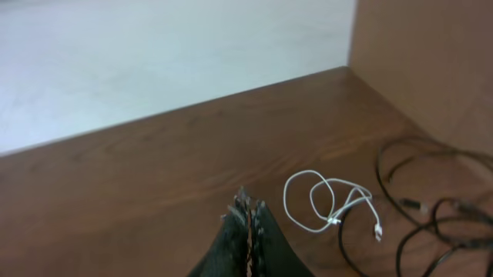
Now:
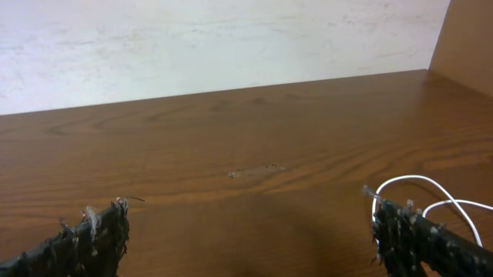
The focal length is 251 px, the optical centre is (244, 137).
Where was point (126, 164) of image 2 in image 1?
[138, 179]
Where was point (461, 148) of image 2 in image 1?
[345, 142]
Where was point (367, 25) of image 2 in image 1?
[295, 43]
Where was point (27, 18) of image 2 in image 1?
[33, 77]
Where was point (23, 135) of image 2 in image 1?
[54, 165]
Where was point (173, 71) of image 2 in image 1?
[153, 96]
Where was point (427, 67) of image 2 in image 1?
[345, 63]
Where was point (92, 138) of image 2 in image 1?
[107, 162]
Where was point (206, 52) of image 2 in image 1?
[175, 79]
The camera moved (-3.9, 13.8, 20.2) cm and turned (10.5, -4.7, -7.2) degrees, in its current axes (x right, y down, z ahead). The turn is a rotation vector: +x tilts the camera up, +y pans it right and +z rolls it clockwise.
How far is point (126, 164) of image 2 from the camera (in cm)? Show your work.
Same point in image 1: (138, 179)
Lens distortion: small
With the camera's turn undone = (138, 179) rotated by (-10.5, 4.7, 7.2) degrees = (150, 213)
Parallax in y = 213 - 164 = 49 px
Pixels from centre = 213 - 137 = 76 px
Depth = (focal length × move down - pixels from centre × move ahead) / parallax = (251 × 13.8 - 76 × 20.2) / 49 = (3463.8 - 1535.2) / 49 = 1928.6 / 49 = 39.4 cm
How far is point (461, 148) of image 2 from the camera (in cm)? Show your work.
Same point in image 1: (345, 142)
Lens distortion: small
With the camera's turn undone = (345, 142) rotated by (-10.5, 4.7, 7.2) degrees = (368, 205)
Parallax in x = 368 - 461 = -93 px
Pixels from centre = 368 - 244 = 124 px
Depth = (focal length × move right - pixels from centre × move ahead) / parallax = (251 × (-3.9) - 124 × 20.2) / (-93) = (-978.9 - 2504.8) / (-93) = -3483.7 / (-93) = 37.5 cm
